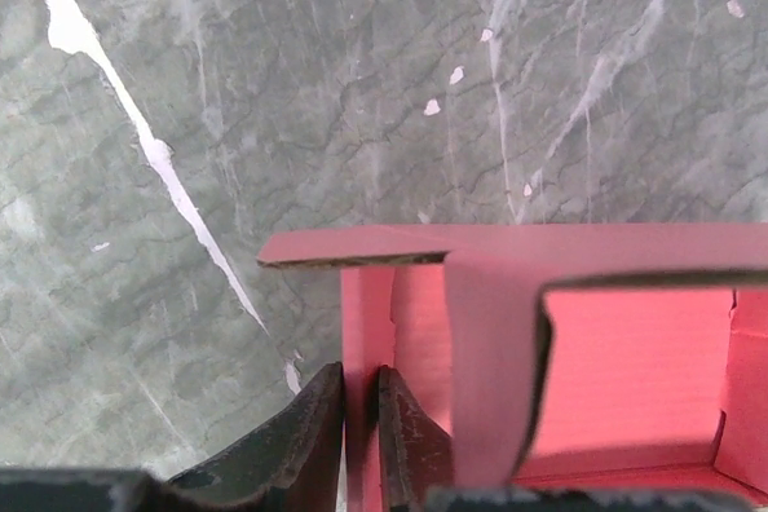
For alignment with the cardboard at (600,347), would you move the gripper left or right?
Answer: right
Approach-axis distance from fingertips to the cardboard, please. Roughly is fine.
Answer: around 16 millimeters
